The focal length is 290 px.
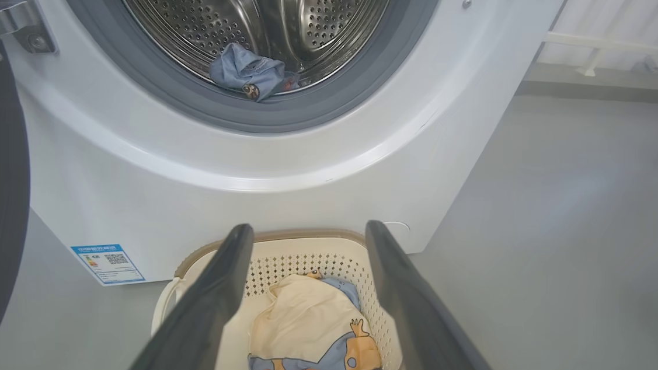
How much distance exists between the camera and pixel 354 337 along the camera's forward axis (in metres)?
0.406

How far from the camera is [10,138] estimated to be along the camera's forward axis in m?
0.192

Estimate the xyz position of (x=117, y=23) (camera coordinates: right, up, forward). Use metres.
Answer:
(-0.178, 0.136, 0.225)

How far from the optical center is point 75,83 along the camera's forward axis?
0.245 metres

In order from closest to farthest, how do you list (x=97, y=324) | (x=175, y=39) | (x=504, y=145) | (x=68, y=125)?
(x=68, y=125)
(x=175, y=39)
(x=97, y=324)
(x=504, y=145)

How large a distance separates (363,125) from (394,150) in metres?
0.053

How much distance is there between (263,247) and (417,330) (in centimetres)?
38.2

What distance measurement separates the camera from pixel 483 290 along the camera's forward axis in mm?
539

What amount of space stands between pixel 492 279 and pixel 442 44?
0.457 metres

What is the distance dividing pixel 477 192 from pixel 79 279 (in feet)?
2.831

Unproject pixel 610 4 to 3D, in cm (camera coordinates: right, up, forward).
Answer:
(118.5, 76.2, 118.6)

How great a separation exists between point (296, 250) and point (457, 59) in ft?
1.084

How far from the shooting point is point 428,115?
34.5 centimetres

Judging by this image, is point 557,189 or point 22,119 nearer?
point 22,119

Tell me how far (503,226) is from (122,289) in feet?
2.532

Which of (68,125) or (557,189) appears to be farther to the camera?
(557,189)

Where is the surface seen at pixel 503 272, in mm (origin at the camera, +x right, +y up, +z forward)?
(337, -171, 574)

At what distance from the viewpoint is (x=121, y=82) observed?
25.7cm

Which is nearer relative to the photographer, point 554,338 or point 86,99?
point 86,99

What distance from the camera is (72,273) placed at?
472mm

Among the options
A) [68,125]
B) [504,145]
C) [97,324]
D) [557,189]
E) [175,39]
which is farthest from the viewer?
[504,145]

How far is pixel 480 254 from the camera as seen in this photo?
600 millimetres

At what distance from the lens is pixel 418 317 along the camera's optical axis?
0.228 ft
